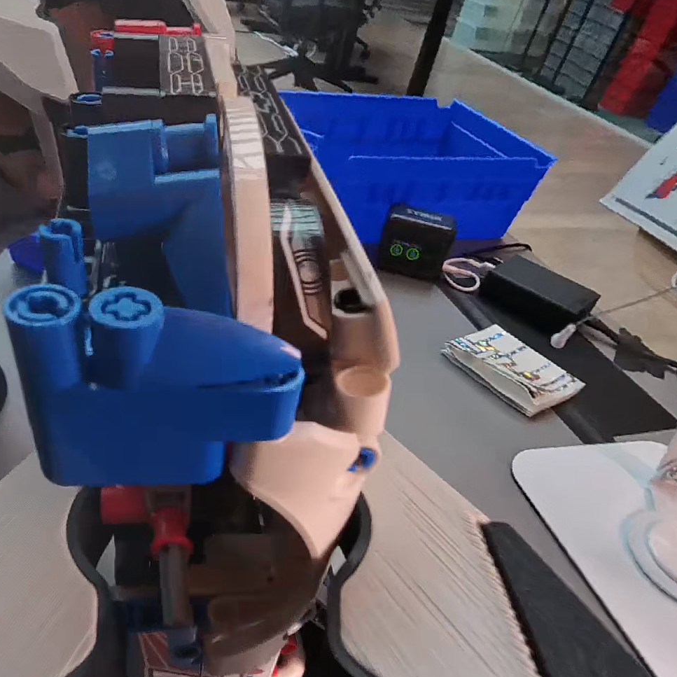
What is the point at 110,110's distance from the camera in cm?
11.1

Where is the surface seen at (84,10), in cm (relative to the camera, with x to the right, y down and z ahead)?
(-9.4, -11.4, 21.7)

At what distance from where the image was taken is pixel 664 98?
4.907 m

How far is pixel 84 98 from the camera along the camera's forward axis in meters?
0.119

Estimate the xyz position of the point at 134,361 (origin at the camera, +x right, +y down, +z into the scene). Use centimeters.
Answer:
(-2.3, 0.3, 6.0)

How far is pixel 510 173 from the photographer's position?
2.474 feet

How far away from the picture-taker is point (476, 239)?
2.656 feet

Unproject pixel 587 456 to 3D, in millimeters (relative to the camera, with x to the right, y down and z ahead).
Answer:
(190, 103, 486)

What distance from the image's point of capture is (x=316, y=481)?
0.079 m

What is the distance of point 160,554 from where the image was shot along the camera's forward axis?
8.3cm

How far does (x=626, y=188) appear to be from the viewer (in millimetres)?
463

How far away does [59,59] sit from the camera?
0.143 meters

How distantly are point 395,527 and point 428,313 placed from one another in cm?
54.3
